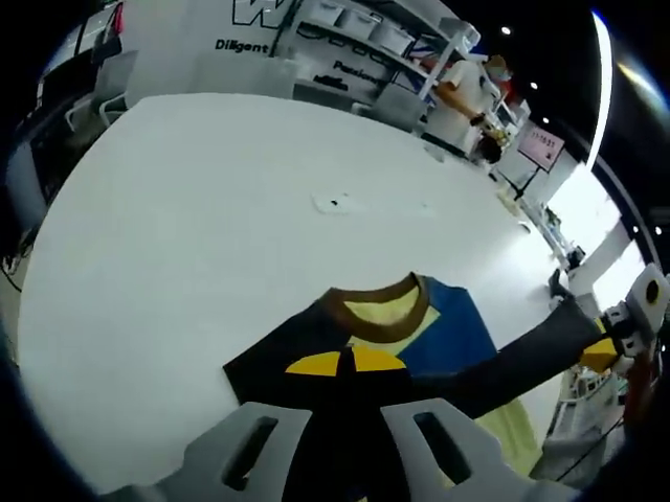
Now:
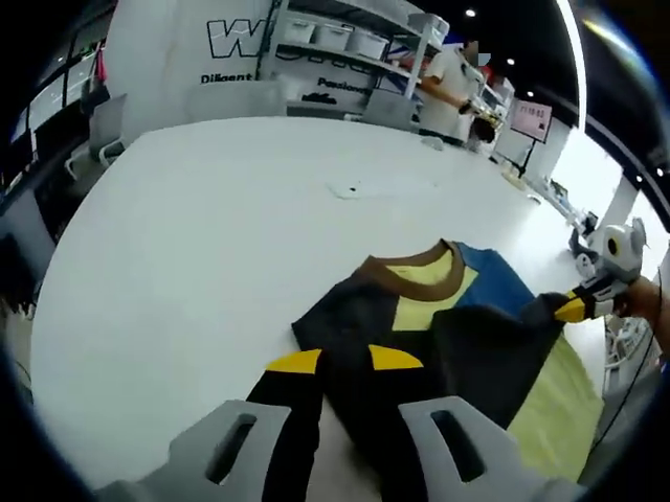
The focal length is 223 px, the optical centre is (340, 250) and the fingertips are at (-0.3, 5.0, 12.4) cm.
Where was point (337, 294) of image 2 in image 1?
[291, 327]
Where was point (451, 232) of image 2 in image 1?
[425, 265]
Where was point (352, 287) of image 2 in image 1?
[306, 321]
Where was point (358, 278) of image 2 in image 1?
[314, 312]
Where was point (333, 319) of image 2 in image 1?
[283, 352]
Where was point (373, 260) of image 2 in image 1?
[334, 293]
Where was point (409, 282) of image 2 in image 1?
[363, 322]
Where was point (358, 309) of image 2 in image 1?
[309, 345]
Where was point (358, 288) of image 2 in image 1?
[312, 322]
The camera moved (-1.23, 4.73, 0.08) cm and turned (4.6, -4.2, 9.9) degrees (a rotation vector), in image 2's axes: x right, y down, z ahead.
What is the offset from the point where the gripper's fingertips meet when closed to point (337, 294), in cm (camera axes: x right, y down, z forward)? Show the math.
Same point in image 1: (291, 327)
Lens distortion: small
With the camera's turn undone = (291, 327) rotated by (-4.6, 4.2, -9.9) degrees = (322, 353)
Parallax in y = 353 - 294 = 59 px
Pixels from centre = 353 - 250 = 103 px
Depth = (focal length · move down - pixels from centre · move ahead) / parallax = (223 · 4.73 - 103 · 0.08) / 59 = (1054.79 - 8.24) / 59 = 1046.55 / 59 = 17.7 cm
Right of the camera = (x - centre x) · depth / focal length = (337 - 340) · 17.7 / 223 = -0.2 cm
Down from the camera = (y - centre y) · depth / focal length = (294 - 250) · 17.7 / 223 = 3.5 cm
Offset = (right, down, depth) - fingertips = (-0.2, 3.5, 17.7) - (-0.3, 5.0, 12.4) = (0.1, -1.5, 5.3) cm
If I closed now, would that point be between the fingertips? no
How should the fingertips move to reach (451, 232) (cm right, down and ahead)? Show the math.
Same point in image 1: (425, 265)
Lens distortion: small
With the camera's turn undone = (425, 265) rotated by (-4.6, 4.2, -9.9) degrees = (448, 267)
Parallax in y = 267 - 232 = 35 px
Pixels from centre = 267 - 250 = 17 px
Depth = (focal length · move down - pixels from centre · move ahead) / parallax = (223 · 4.73 - 17 · 0.08) / 35 = (1054.79 - 1.36) / 35 = 1053.43 / 35 = 30.1 cm
Right of the camera ≈ 16.7 cm
Down from the camera ≈ -2.7 cm
Offset = (right, down, depth) - fingertips = (16.7, -2.7, 30.1) - (-0.3, 5.0, 12.4) = (17.0, -7.7, 17.7) cm
If I closed now, would that point be between the fingertips? no
